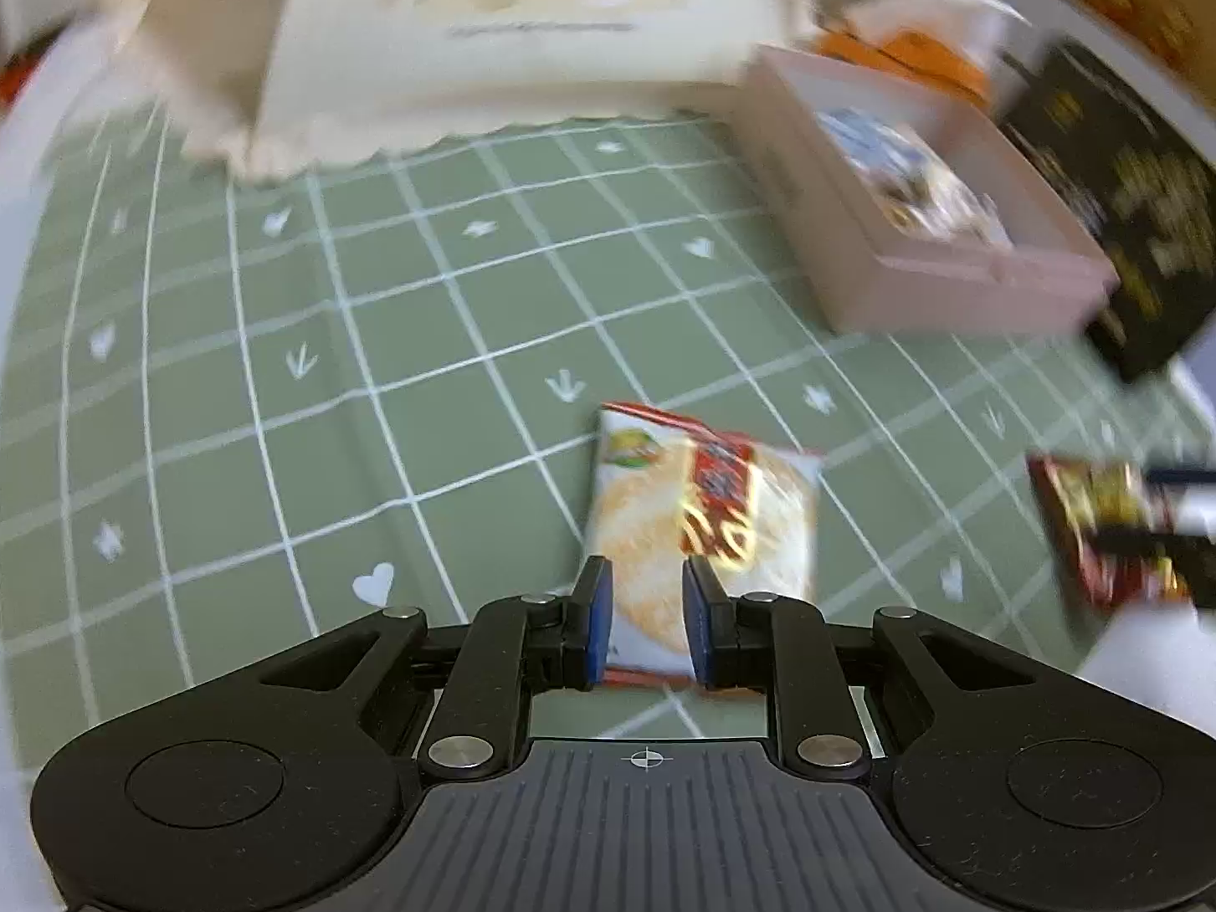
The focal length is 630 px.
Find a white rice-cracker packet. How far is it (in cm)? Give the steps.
Pixel: (681, 487)
Edge pixels: (588, 532), (812, 558)
Size in the image = sqrt((812 - 588)^2 + (558 - 532)^2) = 226 px
Real size: about 7.8 cm
Distance = focal length * real size / size in the image = 630 * 7.8 / 226 = 21.7 cm
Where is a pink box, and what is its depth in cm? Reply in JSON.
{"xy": [876, 279], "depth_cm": 27.1}
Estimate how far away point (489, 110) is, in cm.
34.1
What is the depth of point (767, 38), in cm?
37.8
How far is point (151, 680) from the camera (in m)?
0.145
